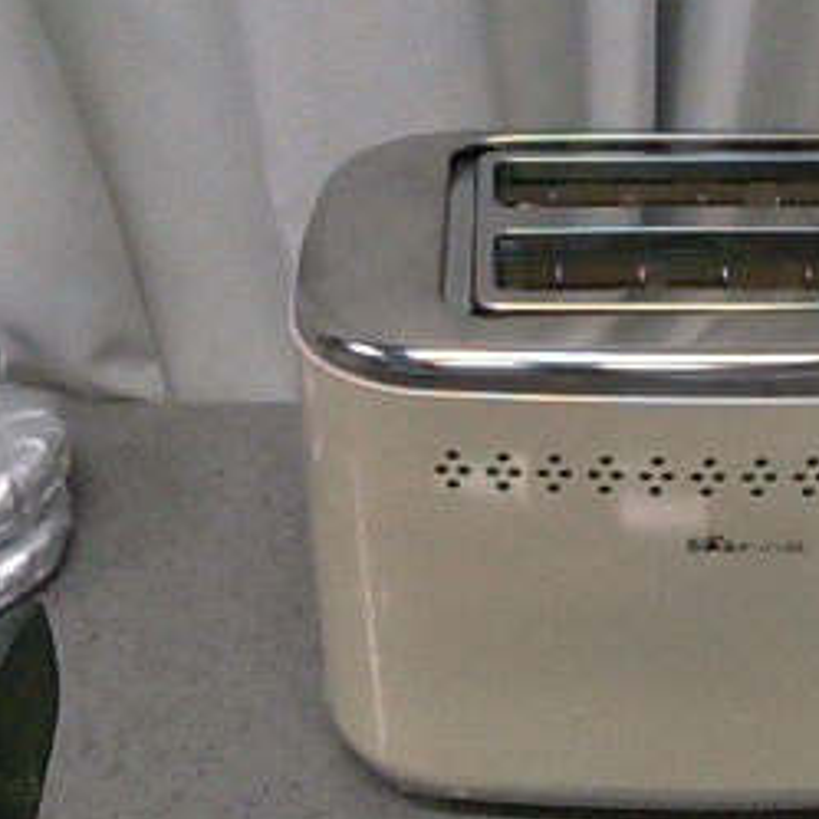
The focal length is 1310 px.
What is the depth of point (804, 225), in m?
0.387
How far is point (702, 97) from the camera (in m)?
0.567
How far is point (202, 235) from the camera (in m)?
0.620
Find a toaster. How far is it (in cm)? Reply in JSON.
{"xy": [735, 458], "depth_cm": 33.7}
